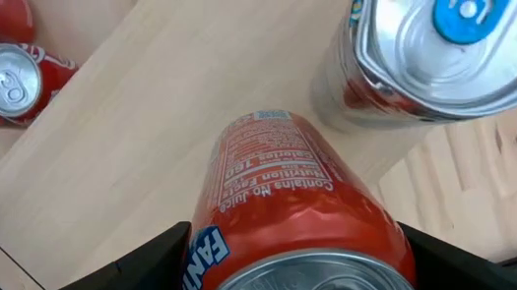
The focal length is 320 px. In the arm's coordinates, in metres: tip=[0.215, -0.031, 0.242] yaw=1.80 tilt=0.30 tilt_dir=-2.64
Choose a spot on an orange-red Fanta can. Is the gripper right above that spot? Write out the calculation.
Orange-red Fanta can: at (286, 205)
Spot straight below the gripper: (293, 233)
Error right in the picture ~ -0.003 m
Error up in the picture ~ 0.015 m
Picture right, in the arm's axes = (cos(yaw), sin(yaw)) = (cos(1.80), sin(1.80)) = (-0.227, 0.974)
Picture up, in the arm's axes = (-sin(yaw), cos(yaw)) = (-0.974, -0.227)
Move = error right * picture right + error up * picture up = -0.003 * (-0.227, 0.974) + 0.015 * (-0.974, -0.227) = (-0.014, -0.006) m
New position = tip + move = (0.215, -0.031) + (-0.014, -0.006) = (0.201, -0.037) m
Length of the move = sqrt((-0.014)**2 + (-0.006)**2) = 0.015 m
Lined up (within 0.02 m)? 0.015 < 0.02, so yes
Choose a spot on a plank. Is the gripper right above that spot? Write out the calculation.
Plank: at (148, 108)
Spot straight below the gripper: (293, 233)
Error right in the picture ~ -0.098 m
Error up in the picture ~ 0.058 m
Picture right, in the arm's axes = (cos(yaw), sin(yaw)) = (cos(1.80), sin(1.80)) = (-0.227, 0.974)
Picture up, in the arm's axes = (-sin(yaw), cos(yaw)) = (-0.974, -0.227)
Move = error right * picture right + error up * picture up = -0.098 * (-0.227, 0.974) + 0.058 * (-0.974, -0.227) = (-0.034, -0.109) m
New position = tip + move = (0.215, -0.031) + (-0.034, -0.109) = (0.181, -0.140) m
Length of the move = sqrt((-0.034)**2 + (-0.109)**2) = 0.114 m
Lined up (within 0.02 m)? 0.114 >= 0.02, so no
